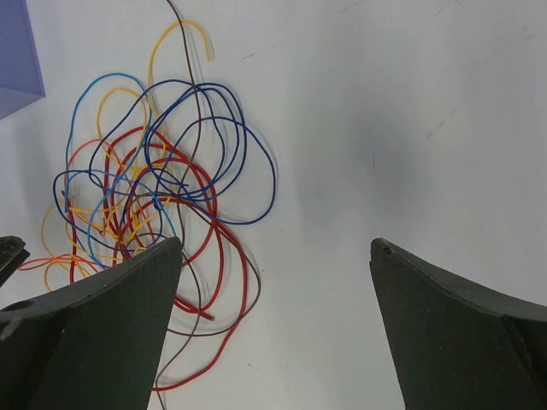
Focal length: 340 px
Tell me how far into the scene the purple box at (21,85) sits, measured from the camera. [centimeters] Digits only.
=> 34.9
What lateral offset separates the purple box at (21,85) from the gripper's fingertips? [centimeters]
=> left by 26.9
